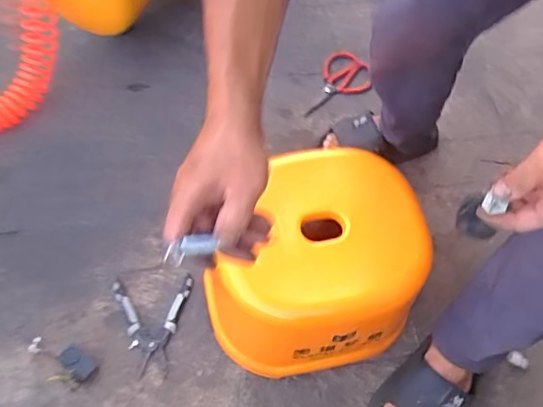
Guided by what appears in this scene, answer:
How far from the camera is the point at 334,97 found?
42.63 inches

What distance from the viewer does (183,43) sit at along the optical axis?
46.15 inches

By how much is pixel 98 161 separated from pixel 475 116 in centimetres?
73.5

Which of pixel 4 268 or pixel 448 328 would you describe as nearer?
pixel 448 328

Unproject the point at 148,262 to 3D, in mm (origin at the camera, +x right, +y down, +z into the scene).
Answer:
(-201, 96, 888)

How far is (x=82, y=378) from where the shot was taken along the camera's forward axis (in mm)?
793

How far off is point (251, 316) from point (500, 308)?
313 millimetres

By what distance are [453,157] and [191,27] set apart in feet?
2.04

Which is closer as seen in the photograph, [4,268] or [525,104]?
[4,268]

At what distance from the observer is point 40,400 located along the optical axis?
2.553ft

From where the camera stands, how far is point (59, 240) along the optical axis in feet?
3.04

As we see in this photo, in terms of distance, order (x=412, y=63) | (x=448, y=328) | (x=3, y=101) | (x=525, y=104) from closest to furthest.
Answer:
(x=412, y=63)
(x=448, y=328)
(x=3, y=101)
(x=525, y=104)

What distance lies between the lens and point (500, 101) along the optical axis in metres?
1.09

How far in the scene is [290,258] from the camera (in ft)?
2.28

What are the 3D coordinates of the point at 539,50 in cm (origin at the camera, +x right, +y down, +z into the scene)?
(54.8, -31.3, 111.3)

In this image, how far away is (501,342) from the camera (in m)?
0.70

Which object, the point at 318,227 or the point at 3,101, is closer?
the point at 318,227

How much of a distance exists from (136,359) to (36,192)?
1.143 ft

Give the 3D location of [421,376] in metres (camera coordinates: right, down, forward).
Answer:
(0.217, 0.250, 0.787)

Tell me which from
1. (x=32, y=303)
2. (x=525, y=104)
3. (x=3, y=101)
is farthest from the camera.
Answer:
(x=525, y=104)

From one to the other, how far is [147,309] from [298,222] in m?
0.30

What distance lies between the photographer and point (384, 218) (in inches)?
28.95

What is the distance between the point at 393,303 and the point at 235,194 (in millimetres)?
366
